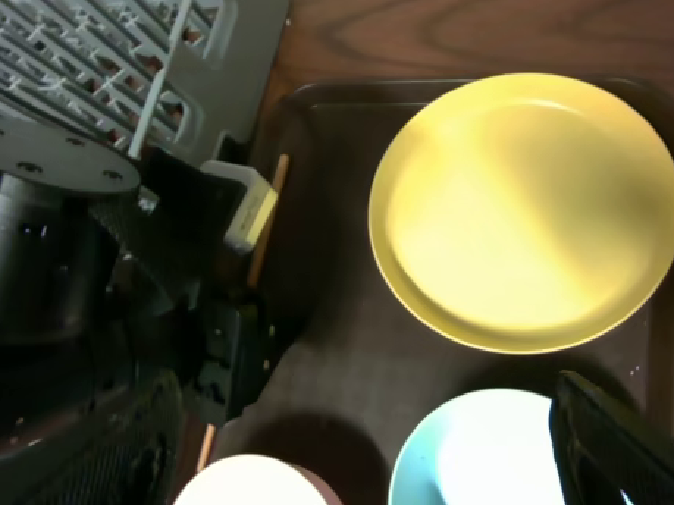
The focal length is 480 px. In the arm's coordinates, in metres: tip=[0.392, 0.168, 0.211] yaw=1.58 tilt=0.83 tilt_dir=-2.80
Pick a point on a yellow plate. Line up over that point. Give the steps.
Yellow plate: pixel (526, 209)
Spot straight below the gripper: (475, 411)
Offset right in the picture ≈ 0.039 m
Offset up in the picture ≈ 0.124 m
Picture right, in the arm's axes = (cos(yaw), sin(yaw)) = (cos(1.58), sin(1.58)) = (-0.009, 1.000)
Picture up, in the arm's axes = (-sin(yaw), cos(yaw)) = (-1.000, -0.009)
Move = offset right × picture right + offset up × picture up = 0.039 × (-0.009, 1.000) + 0.124 × (-1.000, -0.009) = (-0.124, 0.038) m
Goal = tip + move = (0.392, 0.168) + (-0.124, 0.038) = (0.268, 0.206) m
Distance to move = √((-0.124)² + 0.038²) = 0.130 m
Already lined up (within 0.02 m)? 0.130 ≥ 0.02, so no
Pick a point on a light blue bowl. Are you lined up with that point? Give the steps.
Light blue bowl: pixel (476, 454)
Spot straight below the gripper: (475, 411)
Offset right in the picture ≈ -0.003 m
Offset up in the picture ≈ -0.024 m
Picture right, in the arm's axes = (cos(yaw), sin(yaw)) = (cos(1.58), sin(1.58)) = (-0.009, 1.000)
Picture up, in the arm's axes = (-sin(yaw), cos(yaw)) = (-1.000, -0.009)
Move = offset right × picture right + offset up × picture up = -0.003 × (-0.009, 1.000) + (-0.024) × (-1.000, -0.009) = (0.024, -0.003) m
Goal = tip + move = (0.392, 0.168) + (0.024, -0.003) = (0.416, 0.165) m
Distance to move = √(0.024² + (-0.003)²) = 0.024 m
Lined up (within 0.02 m)? 0.024 ≥ 0.02, so no
